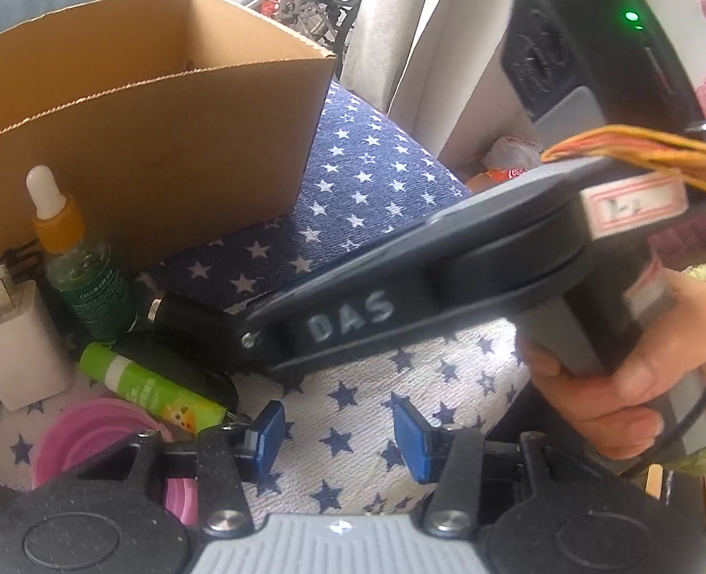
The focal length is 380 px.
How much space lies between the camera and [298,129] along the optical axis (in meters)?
0.190

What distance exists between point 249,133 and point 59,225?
0.325 ft

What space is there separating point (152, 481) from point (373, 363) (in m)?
0.144

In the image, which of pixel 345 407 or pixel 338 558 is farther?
pixel 345 407

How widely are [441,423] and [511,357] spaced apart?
0.245 ft

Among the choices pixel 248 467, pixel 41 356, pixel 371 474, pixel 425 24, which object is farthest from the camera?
pixel 425 24

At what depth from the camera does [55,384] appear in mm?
131

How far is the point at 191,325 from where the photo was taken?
0.479 ft

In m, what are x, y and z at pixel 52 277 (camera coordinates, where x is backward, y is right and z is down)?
(-0.121, -0.125, -0.007)

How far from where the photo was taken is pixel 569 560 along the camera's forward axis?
4.1cm

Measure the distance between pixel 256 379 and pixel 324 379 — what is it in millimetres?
34

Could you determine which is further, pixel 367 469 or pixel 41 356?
pixel 367 469

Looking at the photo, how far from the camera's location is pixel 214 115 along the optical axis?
5.80 inches

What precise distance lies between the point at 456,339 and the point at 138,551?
0.678ft

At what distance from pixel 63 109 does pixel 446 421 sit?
227mm

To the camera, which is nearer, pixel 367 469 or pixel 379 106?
pixel 367 469

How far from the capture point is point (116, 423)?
0.127 m

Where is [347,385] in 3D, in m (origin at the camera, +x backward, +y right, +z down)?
(-0.188, -0.003, 0.050)

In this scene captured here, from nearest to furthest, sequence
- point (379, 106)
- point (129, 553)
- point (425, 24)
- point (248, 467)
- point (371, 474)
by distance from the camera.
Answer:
1. point (129, 553)
2. point (248, 467)
3. point (371, 474)
4. point (425, 24)
5. point (379, 106)

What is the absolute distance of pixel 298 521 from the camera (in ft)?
0.190

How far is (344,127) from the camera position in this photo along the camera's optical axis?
333mm

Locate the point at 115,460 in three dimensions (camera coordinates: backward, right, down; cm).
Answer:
(-7.1, -5.7, 4.1)

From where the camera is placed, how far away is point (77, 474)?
0.059 m
